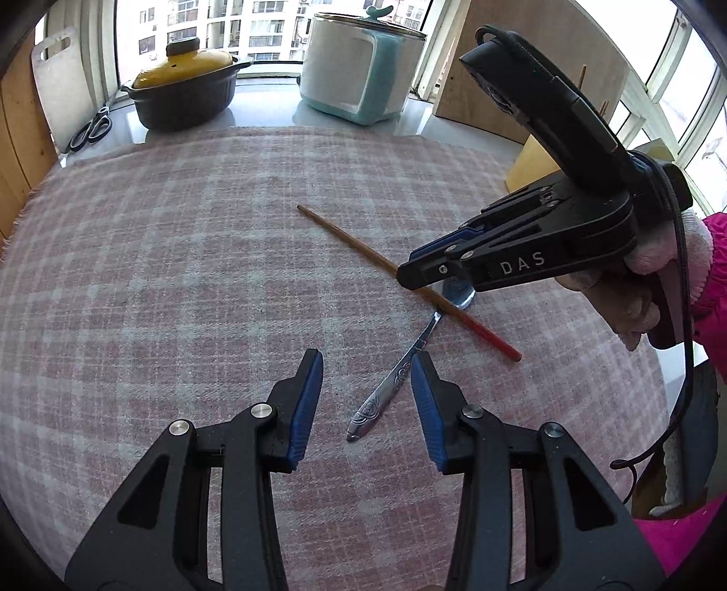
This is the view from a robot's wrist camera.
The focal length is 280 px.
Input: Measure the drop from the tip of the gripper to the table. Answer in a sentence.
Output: The fingertips are 0.040 m off the table.
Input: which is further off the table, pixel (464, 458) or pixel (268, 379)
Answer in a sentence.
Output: Of pixel (464, 458) and pixel (268, 379), pixel (464, 458) is higher.
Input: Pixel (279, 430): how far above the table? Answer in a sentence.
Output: Relative to the table, the height of pixel (279, 430) is 0.078 m.
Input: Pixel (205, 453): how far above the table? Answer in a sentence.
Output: Relative to the table, the height of pixel (205, 453) is 0.079 m.
